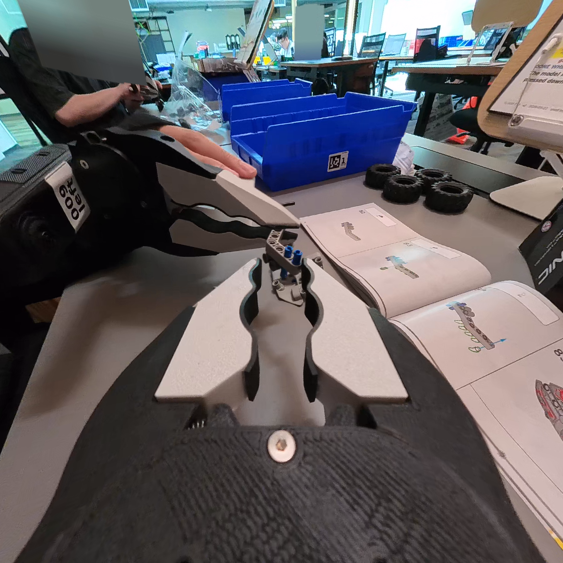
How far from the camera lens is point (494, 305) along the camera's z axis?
0.194m

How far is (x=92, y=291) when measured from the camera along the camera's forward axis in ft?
0.845

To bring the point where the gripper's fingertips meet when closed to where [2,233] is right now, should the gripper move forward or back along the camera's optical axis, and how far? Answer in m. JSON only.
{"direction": "back", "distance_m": 0.041}

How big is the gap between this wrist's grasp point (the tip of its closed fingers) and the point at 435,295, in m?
0.160

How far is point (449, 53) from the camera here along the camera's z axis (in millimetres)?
3579

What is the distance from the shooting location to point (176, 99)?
0.723m

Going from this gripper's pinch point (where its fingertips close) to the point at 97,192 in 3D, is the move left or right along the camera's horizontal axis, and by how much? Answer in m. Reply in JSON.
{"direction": "left", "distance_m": 0.136}

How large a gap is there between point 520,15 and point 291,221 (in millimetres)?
2002

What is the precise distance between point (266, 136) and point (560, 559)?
0.441 m

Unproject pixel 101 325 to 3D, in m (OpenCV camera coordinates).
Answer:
(-0.171, 0.041, 0.224)

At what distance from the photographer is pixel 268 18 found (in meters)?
0.915

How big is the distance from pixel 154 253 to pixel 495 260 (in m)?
0.402

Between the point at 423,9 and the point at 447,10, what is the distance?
15.77 inches

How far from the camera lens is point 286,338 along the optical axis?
0.672 feet

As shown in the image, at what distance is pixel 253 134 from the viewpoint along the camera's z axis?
20.07 inches

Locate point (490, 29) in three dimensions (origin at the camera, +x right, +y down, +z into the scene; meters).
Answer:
(1.141, -1.380, 1.292)

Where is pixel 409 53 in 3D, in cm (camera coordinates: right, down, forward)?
(229.4, -409.5, 424.3)

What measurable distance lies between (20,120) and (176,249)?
6.071m

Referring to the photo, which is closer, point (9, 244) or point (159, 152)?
point (9, 244)

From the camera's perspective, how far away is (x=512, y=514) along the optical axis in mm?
44

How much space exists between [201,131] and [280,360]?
83.9cm

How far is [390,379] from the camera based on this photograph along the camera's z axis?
67mm

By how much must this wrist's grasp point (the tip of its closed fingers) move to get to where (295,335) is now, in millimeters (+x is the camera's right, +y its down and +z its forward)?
(12, 61, 54)

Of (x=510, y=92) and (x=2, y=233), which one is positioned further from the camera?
(x=510, y=92)

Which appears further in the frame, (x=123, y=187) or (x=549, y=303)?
(x=549, y=303)

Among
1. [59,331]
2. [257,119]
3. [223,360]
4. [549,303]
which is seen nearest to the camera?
[223,360]

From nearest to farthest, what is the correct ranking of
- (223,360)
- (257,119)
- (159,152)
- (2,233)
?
(223,360) < (2,233) < (159,152) < (257,119)
